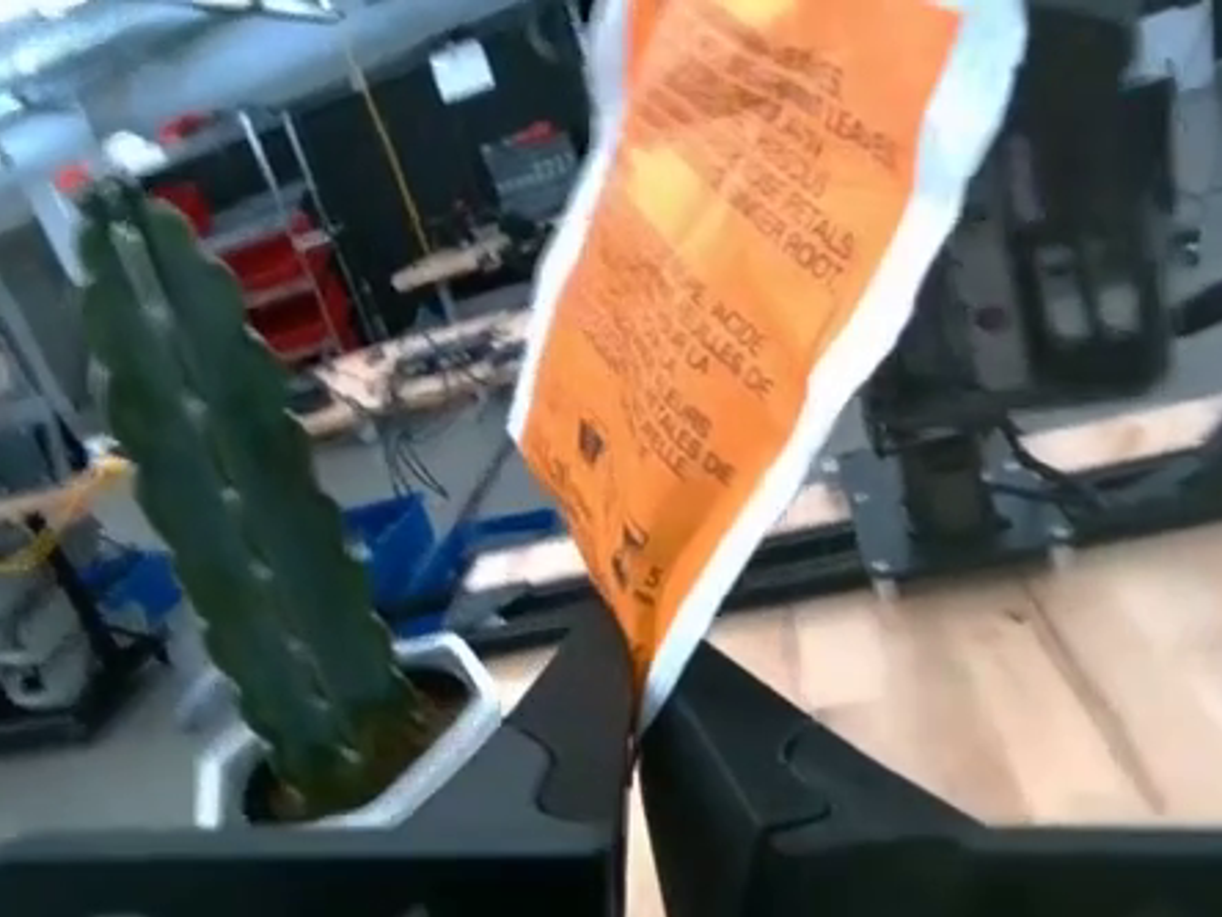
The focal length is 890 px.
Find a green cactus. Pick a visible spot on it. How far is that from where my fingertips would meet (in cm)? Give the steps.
Where the fingertips would meet: pixel (634, 659), depth ≈ 11.0 cm
Green cactus: pixel (243, 513), depth ≈ 30.9 cm
Forward = object depth − fingertip depth = 30.9 − 11.0 = 19.9 cm
Right of the fingertips ≈ -11.7 cm
Down from the fingertips ≈ -1.6 cm
Straight-line distance = √(forward² + right² + down²) = √(19.9² + (-11.7)² + (-1.6)²) = 23.1 cm
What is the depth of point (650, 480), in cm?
9.8
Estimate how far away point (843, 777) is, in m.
0.066
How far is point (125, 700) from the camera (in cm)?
291.4
